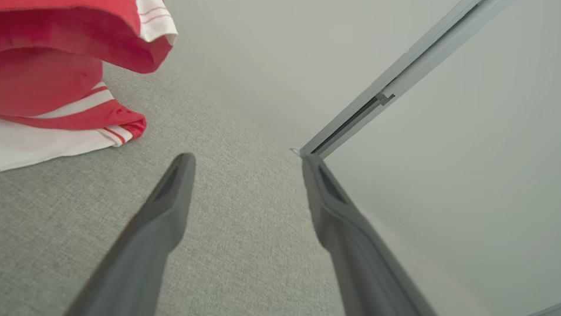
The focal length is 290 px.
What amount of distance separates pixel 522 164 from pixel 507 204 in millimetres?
134

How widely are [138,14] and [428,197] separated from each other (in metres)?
0.88

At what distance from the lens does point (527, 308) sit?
107.2 cm

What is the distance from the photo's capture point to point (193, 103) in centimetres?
35.2

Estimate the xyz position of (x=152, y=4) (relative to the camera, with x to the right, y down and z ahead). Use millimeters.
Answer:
(-73, -88, 154)

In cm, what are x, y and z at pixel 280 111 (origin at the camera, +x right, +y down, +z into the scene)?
(-0.2, -11.9, 73.3)

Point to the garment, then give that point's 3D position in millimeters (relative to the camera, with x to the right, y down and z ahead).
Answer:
[19, 58], at (-137, -52, 135)

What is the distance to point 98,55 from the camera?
0.16 metres

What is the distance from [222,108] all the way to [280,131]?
0.37m

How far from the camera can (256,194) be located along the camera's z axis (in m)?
0.30

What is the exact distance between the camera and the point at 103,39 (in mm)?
157

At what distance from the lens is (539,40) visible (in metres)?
0.61

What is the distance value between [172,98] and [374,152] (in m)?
0.60

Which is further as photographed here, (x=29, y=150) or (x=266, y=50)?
(x=266, y=50)

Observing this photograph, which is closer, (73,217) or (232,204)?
(73,217)

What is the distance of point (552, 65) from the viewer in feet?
2.10

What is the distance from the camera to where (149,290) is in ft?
0.22

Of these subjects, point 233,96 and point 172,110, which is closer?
point 172,110
